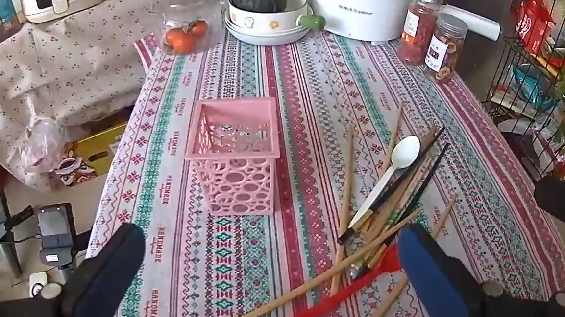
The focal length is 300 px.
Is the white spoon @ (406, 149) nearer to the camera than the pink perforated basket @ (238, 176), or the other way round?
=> The pink perforated basket.
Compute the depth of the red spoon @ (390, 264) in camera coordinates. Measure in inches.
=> 10.4 in.
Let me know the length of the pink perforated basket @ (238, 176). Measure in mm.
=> 118 mm.
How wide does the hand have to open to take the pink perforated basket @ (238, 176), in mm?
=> 77 mm.
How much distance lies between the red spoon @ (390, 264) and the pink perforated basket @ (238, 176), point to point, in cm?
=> 17.4 cm.
